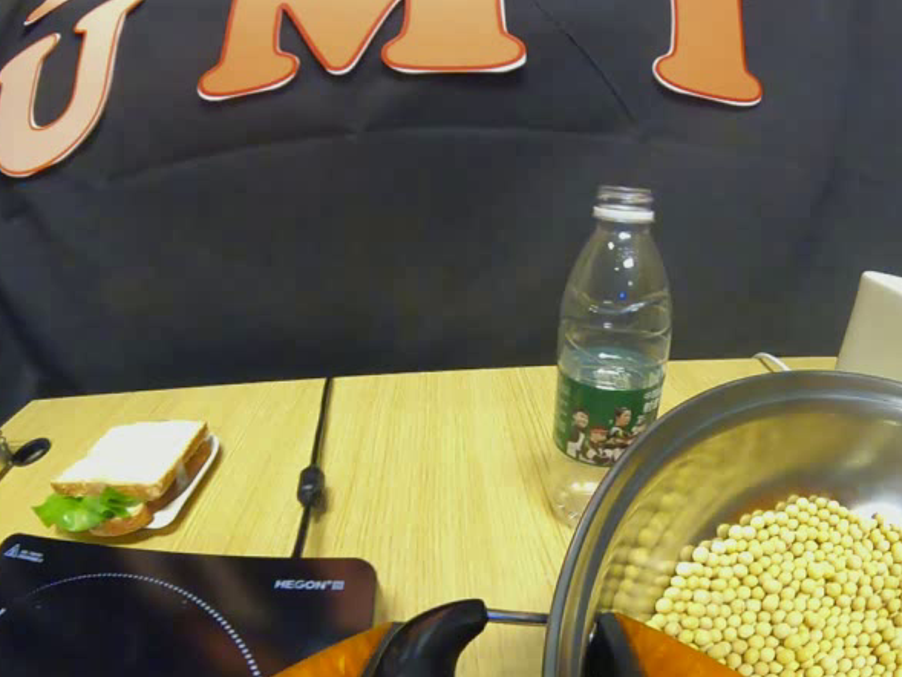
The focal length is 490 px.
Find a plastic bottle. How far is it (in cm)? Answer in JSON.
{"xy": [611, 357], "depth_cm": 24.5}
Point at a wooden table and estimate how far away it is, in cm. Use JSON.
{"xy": [431, 448], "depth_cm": 41.1}
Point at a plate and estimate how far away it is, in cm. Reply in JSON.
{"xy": [175, 506], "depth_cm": 30.3}
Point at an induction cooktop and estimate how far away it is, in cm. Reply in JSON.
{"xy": [123, 647], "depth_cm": 15.7}
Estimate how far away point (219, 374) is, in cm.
60.3
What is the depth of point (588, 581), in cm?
12.2
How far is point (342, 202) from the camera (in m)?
0.49
